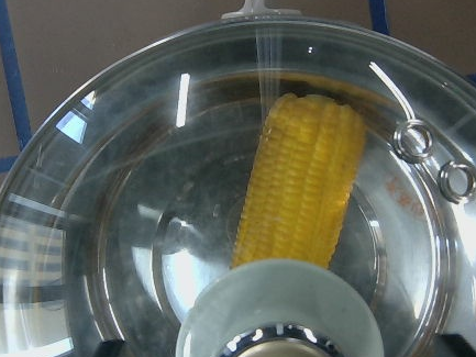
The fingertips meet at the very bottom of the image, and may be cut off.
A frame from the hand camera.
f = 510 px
(1) What is the up/down distance the TCP must travel in the tool frame to align with the lid at (115, 218)? In centimeters, please.
Solution: Up: 2.0 centimeters
(2) Is the gripper's aim off the corn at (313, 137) by no more than 5 centimeters? Answer yes or no.
Solution: No
(3) From the jaws, how far left or right is the lid at (115, 218)? In centimeters, please.
Solution: Left: 7.5 centimeters
(4) Determine the axial distance between the fingertips and the corn. In centimeters, please.
Solution: About 8.1 centimeters
(5) What forward distance along the gripper's pointing direction separates the fingertips from the lid at (115, 218)? In centimeters, please.
Solution: About 10.2 centimeters
